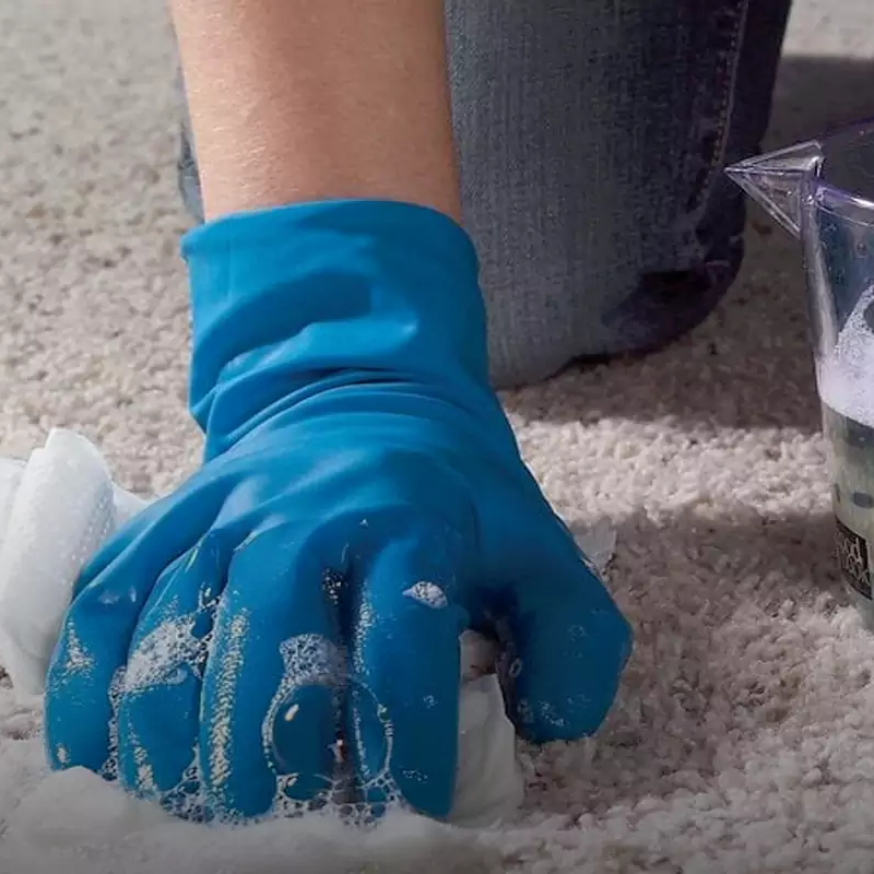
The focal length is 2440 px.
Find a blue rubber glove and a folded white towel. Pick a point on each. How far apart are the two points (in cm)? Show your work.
Blue rubber glove: at (327, 541), depth ≈ 74.1 cm
Folded white towel: at (67, 523), depth ≈ 80.5 cm
Difference across the image ≈ 9.1 cm
Depth difference = 80.5 - 74.1 = 6.4 cm
Straight-line distance = √(difference across the image² + depth difference²) = √(9.1² + 6.4²) = 11.1 cm
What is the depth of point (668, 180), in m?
1.097
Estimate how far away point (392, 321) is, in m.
0.820
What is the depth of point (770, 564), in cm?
90.5
